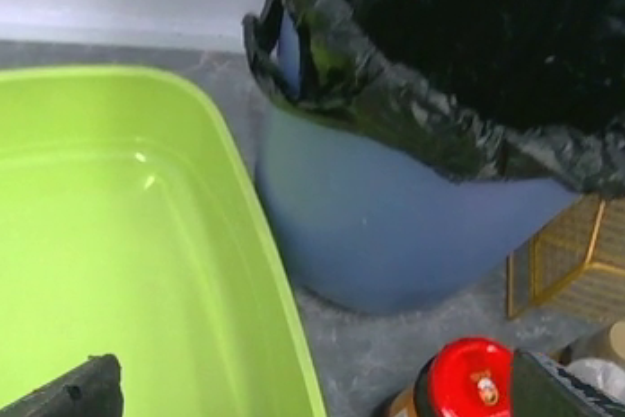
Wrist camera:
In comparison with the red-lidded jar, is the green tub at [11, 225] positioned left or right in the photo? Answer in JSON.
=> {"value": "left"}
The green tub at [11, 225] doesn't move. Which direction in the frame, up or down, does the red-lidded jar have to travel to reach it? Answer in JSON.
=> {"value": "up"}
